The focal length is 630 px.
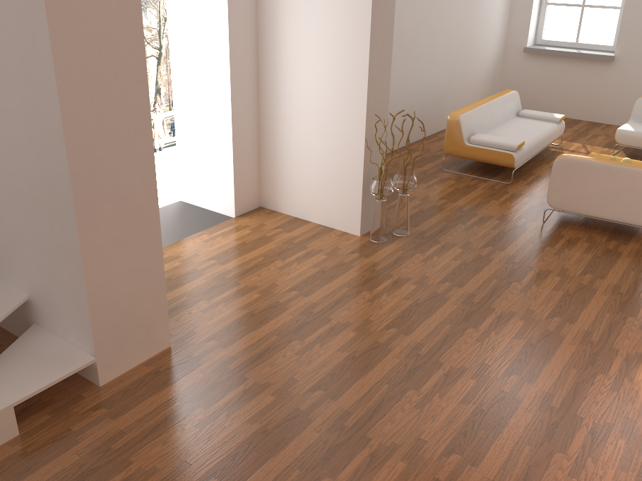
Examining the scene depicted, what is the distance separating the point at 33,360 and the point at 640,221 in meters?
4.68

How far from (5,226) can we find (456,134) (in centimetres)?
479

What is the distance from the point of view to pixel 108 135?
3.04 meters

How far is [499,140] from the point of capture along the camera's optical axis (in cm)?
671

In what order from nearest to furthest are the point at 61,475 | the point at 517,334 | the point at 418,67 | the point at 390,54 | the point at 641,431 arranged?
the point at 61,475, the point at 641,431, the point at 517,334, the point at 390,54, the point at 418,67

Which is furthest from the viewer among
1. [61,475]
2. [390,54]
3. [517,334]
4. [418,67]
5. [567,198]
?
[418,67]

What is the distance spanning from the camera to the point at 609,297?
4.46m

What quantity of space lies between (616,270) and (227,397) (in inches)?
127

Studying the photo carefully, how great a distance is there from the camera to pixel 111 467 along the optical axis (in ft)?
9.47

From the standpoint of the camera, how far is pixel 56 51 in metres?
2.71

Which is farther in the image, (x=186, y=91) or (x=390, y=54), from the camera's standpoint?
(x=186, y=91)

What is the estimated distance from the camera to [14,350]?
11.1 feet

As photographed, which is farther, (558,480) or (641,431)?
(641,431)

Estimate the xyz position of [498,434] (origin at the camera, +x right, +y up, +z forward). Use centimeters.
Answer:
(89, -97, 314)

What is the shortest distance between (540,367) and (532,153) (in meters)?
3.97

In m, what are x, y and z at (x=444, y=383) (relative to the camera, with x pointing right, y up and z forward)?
(0.69, -0.80, 3.51)

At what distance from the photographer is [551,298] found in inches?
174

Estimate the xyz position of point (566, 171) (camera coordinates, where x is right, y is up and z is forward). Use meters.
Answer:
(2.13, 0.60, 5.41)

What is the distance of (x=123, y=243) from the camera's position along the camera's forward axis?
329cm

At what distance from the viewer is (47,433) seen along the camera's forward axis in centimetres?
308

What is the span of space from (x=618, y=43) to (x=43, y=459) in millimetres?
9118

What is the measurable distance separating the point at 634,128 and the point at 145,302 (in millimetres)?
6616

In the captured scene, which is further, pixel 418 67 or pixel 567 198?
pixel 418 67
